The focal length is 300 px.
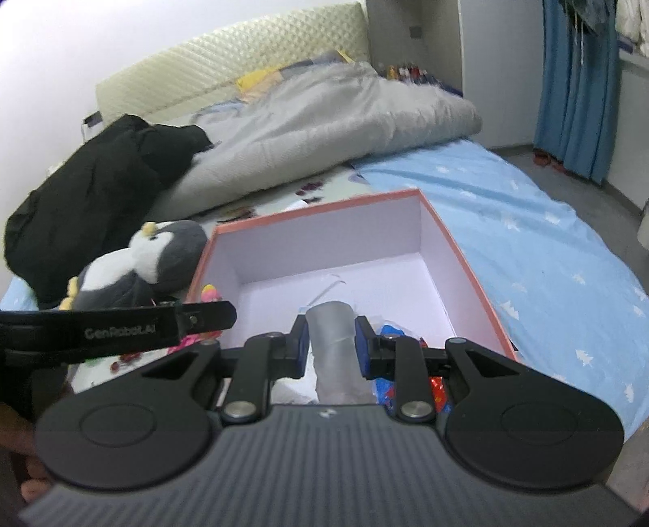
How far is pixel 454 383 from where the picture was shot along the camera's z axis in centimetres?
7.4

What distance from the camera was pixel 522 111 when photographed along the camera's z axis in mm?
1591

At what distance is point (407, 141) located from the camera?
0.732 metres

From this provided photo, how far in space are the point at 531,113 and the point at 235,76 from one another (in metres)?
1.990

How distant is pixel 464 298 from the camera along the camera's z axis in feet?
0.982

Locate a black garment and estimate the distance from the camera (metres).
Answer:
[93, 190], 0.536 metres

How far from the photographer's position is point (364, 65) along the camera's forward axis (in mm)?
1257

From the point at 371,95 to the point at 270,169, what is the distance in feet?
2.023

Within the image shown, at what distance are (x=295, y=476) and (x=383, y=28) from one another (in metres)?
2.104

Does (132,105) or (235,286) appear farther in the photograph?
(132,105)

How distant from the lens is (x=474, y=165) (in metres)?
0.676

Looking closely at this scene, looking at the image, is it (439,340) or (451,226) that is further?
(451,226)

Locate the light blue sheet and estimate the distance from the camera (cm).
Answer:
(548, 251), 41.8 cm

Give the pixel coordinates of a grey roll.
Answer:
(335, 349)

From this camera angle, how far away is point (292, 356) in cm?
9.2

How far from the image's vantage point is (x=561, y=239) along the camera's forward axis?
42.8 centimetres

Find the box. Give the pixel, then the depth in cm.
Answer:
[458,263], 30.4 cm

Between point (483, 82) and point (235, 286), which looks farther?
point (483, 82)

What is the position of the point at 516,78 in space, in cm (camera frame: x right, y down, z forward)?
(119.6, -111.3, 141.9)

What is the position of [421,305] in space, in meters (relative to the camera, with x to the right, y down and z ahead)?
(0.126, 0.074, 0.397)

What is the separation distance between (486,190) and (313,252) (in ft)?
1.242
